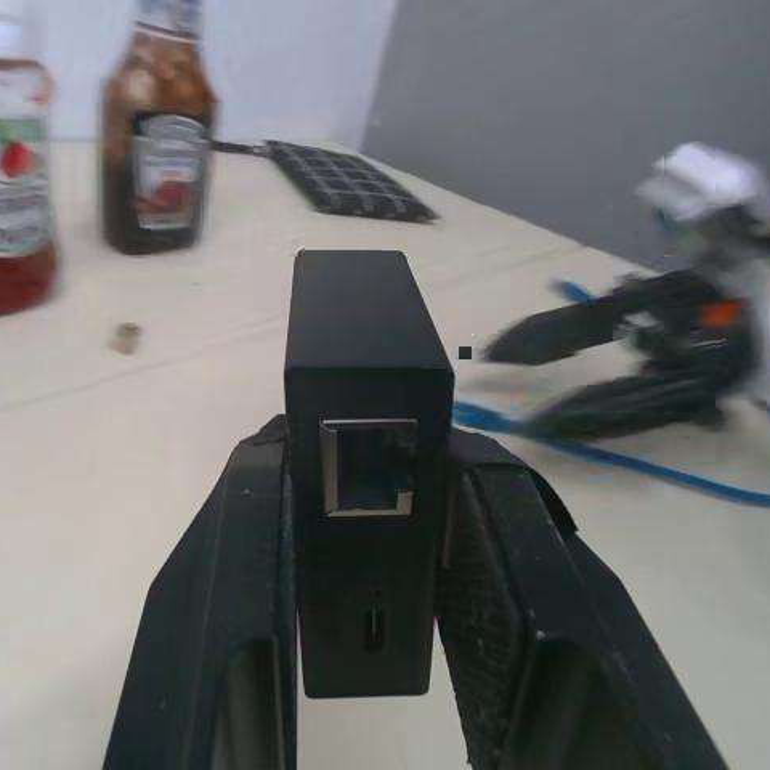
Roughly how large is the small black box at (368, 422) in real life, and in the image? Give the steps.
Actual size: about 7.4 cm
Opposite edges: (368, 252), (368, 695)
Size in pixels = 695 - 252 = 443 px
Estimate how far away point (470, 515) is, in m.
0.073
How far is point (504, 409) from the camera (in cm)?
34.9
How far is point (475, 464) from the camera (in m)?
0.078
